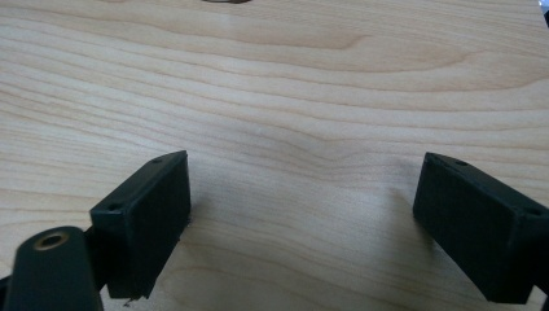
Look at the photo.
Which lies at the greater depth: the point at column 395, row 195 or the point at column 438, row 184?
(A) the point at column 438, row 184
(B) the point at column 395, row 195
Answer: B
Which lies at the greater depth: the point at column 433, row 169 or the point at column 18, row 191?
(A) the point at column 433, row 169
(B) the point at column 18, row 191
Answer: B
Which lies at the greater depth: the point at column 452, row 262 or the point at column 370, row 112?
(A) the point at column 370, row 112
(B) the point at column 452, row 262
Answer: A
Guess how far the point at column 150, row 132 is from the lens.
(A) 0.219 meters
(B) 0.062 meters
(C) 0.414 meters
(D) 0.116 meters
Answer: D
